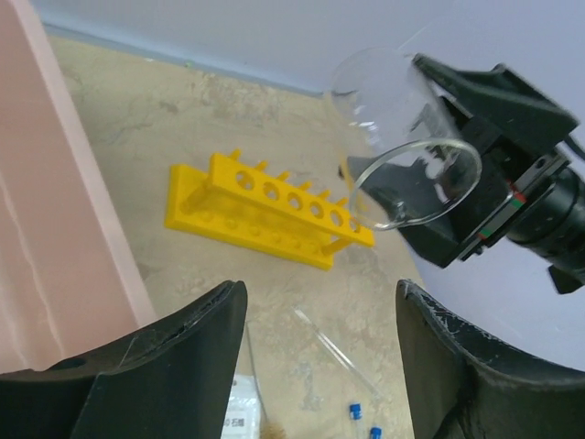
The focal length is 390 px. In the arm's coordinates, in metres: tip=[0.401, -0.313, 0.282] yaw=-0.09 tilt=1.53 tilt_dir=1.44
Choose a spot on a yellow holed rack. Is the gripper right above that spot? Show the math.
Yellow holed rack: pixel (254, 225)
Going straight down, the gripper lands at: (90, 414)
Offset right in the image ≈ 0.098 m
Offset up in the image ≈ 0.223 m
Image right, in the arm's axes = (cos(yaw), sin(yaw)) = (cos(-0.09), sin(-0.09)) = (0.996, -0.090)
Image up, in the arm's axes = (-sin(yaw), cos(yaw)) = (0.090, 0.996)
Move = offset right × image right + offset up × image up = 0.098 × (0.996, -0.090) + 0.223 × (0.090, 0.996) = (0.118, 0.213) m
Goal = tip + move = (0.401, -0.313) + (0.118, 0.213) = (0.519, -0.100) m
Length of the move = √(0.118² + 0.213²) = 0.244 m
Lined up (within 0.02 m)? 0.244 ≥ 0.02, so no
